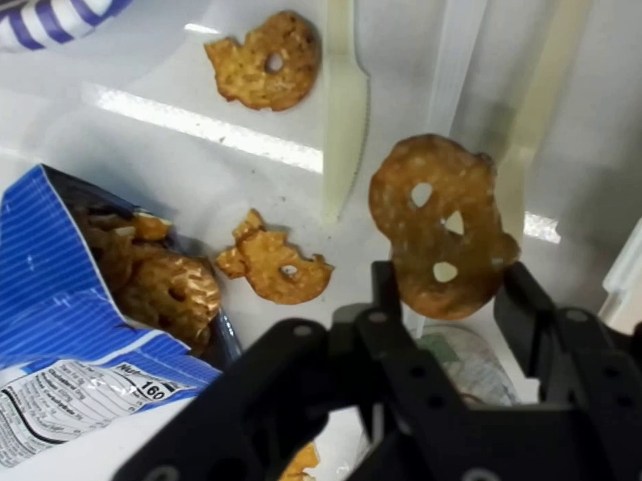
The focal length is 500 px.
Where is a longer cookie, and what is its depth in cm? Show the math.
Pixel: (442, 230)
Opposite edges: (414, 137), (473, 313)
Apparent size = √((473 - 414)² + (313 - 137)²) = 186 px
True size ≈ 6.0 cm
Depth = focal length · true size / apparent size = 500 · 6.0 / 186 = 16.1 cm
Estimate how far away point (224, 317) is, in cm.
23.2
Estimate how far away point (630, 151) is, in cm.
19.2
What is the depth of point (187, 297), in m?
0.212
